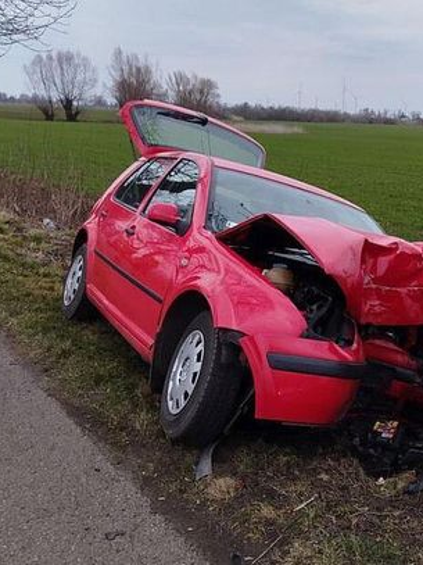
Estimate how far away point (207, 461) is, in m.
3.779
